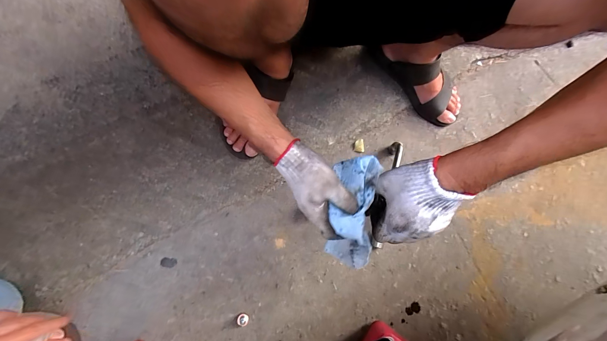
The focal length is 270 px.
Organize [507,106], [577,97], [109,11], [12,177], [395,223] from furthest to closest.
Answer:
1. [507,106]
2. [109,11]
3. [12,177]
4. [395,223]
5. [577,97]

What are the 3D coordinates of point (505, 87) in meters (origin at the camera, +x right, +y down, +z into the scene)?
(0.516, -0.211, 0.701)

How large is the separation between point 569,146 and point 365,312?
1.315ft

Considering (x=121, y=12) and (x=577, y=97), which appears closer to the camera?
(x=577, y=97)

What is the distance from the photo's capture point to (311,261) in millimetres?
531

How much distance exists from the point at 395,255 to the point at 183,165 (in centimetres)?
45.7

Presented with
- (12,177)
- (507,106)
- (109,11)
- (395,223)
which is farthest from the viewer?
(507,106)

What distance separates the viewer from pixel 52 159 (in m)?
0.530

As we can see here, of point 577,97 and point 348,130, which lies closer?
point 577,97

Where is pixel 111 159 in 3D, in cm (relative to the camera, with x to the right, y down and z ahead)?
(-37.4, -2.1, 53.5)

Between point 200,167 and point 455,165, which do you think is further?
point 200,167

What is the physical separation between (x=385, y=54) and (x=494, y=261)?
486mm

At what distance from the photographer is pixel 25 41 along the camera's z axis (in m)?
0.558

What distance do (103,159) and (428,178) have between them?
1.883 ft

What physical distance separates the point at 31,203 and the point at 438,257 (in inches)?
30.75

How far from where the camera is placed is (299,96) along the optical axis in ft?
1.983

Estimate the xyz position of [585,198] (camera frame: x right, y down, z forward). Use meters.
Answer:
(0.615, 0.061, 0.600)

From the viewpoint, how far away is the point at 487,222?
57.1 centimetres

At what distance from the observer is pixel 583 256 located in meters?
0.559

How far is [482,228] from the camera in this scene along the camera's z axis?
56.5 cm

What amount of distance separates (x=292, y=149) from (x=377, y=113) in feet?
1.180

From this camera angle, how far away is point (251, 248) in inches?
21.18

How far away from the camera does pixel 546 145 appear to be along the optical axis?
0.838ft
